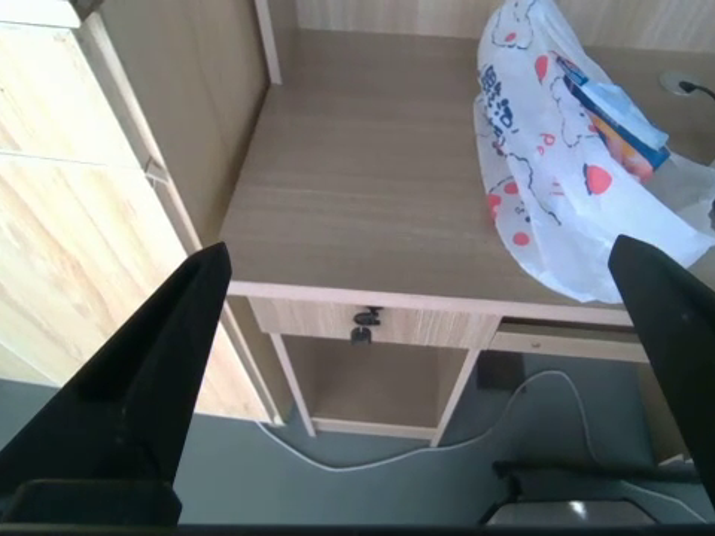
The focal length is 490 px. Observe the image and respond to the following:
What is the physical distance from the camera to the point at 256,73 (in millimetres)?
652

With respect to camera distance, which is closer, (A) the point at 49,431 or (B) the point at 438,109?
(A) the point at 49,431

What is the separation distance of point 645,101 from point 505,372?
706 mm

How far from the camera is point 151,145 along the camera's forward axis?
0.441 m

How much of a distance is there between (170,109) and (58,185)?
0.134 meters

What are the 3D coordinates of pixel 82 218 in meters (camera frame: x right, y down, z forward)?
(-0.287, -0.052, 0.521)

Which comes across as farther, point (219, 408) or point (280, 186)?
point (219, 408)

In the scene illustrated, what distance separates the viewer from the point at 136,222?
1.679 ft

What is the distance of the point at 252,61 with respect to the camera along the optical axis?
636 millimetres

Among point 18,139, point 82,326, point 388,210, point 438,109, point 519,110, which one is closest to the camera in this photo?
point 18,139

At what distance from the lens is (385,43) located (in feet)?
2.482

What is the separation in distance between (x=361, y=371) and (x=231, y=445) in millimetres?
337

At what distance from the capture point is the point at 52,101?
15.50 inches

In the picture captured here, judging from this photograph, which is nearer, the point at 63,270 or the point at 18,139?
the point at 18,139

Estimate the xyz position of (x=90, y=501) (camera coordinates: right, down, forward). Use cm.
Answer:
(-3.6, 3.1, 6.6)

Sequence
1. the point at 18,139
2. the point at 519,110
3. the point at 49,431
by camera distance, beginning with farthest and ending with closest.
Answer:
the point at 519,110
the point at 18,139
the point at 49,431

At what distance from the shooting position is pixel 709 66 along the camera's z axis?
72.8 cm

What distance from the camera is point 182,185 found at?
1.644 feet

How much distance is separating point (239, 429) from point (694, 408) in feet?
3.716

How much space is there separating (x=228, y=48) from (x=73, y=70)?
23.1 centimetres

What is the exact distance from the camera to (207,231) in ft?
1.869

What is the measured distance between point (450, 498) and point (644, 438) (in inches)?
18.51

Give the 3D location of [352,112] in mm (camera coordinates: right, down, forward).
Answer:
(-6, -207, 661)
